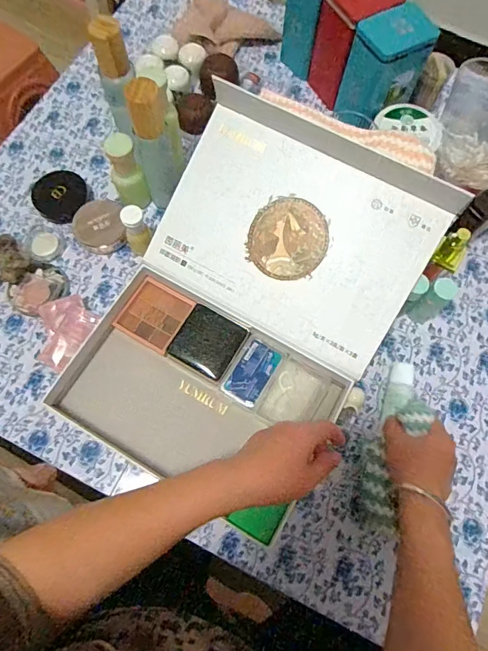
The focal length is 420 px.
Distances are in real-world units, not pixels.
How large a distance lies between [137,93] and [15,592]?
43.0cm

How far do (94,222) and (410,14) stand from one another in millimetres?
459

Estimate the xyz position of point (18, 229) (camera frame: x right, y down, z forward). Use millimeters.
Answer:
(-294, -125, 550)

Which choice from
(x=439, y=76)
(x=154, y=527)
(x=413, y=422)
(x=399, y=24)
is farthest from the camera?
(x=439, y=76)

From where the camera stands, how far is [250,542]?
17.64 inches

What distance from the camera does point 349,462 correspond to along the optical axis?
47.4 cm

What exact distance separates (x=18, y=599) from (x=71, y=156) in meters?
0.539

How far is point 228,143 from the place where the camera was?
0.473 metres

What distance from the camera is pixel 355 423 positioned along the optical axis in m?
0.491

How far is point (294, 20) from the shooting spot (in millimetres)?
603

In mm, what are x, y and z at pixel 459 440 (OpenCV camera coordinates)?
(248, 132, 491)

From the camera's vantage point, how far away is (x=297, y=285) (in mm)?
469

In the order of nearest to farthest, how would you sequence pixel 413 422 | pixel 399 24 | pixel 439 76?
1. pixel 413 422
2. pixel 399 24
3. pixel 439 76

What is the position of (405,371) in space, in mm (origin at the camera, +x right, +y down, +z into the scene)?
(186, 53, 490)

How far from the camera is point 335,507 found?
461 millimetres

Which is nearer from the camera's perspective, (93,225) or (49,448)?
(49,448)

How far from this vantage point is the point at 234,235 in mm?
477

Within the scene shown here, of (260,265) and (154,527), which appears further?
(260,265)

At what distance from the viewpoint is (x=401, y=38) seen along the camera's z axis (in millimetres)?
508

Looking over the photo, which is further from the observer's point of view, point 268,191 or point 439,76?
point 439,76

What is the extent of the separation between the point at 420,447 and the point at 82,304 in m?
0.407

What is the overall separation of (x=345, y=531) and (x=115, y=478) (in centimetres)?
25.5

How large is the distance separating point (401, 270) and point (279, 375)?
0.173 metres
